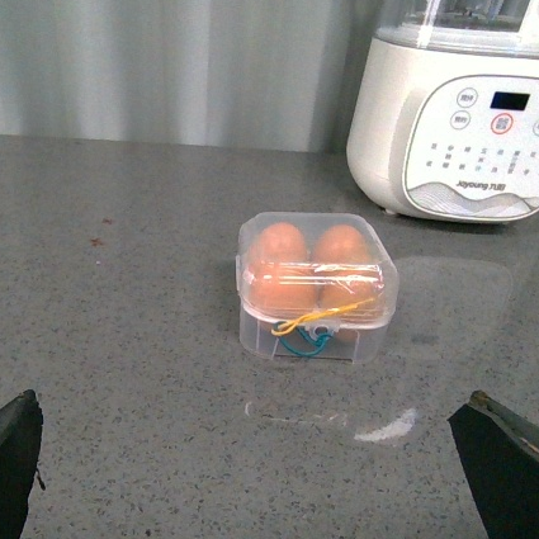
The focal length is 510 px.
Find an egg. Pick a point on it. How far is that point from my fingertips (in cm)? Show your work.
Where the fingertips would meet: at (246, 410), depth ≈ 10.2 cm
Egg: at (283, 289), depth ≈ 30.8 cm
Ahead = object depth − fingertip depth = 30.8 − 10.2 = 20.6 cm
Right of the fingertips ≈ 4.0 cm
Down from the fingertips ≈ -3.0 cm
Straight-line distance = √(ahead² + right² + down²) = √(20.6² + 4.0² + (-3.0)²) = 21.2 cm
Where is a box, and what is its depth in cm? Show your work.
Position in the image: (317, 273)
Opposite edges: (237, 283), (397, 290)
Apparent size = √((397 − 237)² + (290 − 283)²) = 160 px
True size ≈ 9.9 cm
Distance = focal length × true size ÷ apparent size = 510 × 9.9 ÷ 160 = 31.6 cm
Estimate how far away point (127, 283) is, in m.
0.402
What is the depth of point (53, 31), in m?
0.674
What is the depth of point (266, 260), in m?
0.320
